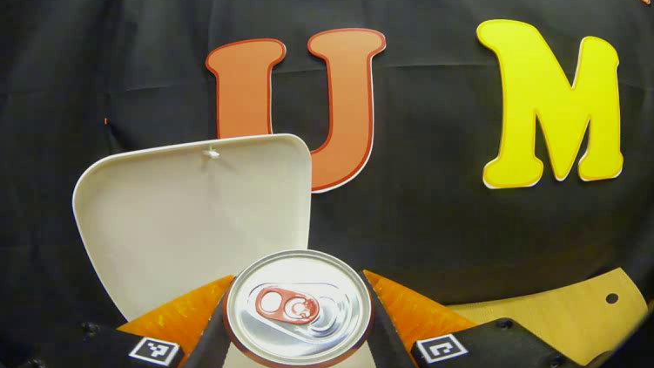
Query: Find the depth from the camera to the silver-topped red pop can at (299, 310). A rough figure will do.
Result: About 11 cm from the camera.
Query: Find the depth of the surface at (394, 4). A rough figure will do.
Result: About 34 cm from the camera.
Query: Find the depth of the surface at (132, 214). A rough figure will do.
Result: About 13 cm from the camera.
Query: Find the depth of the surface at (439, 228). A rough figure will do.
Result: About 41 cm from the camera.
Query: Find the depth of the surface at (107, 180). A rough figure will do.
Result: About 11 cm from the camera.
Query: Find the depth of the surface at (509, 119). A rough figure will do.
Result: About 33 cm from the camera.
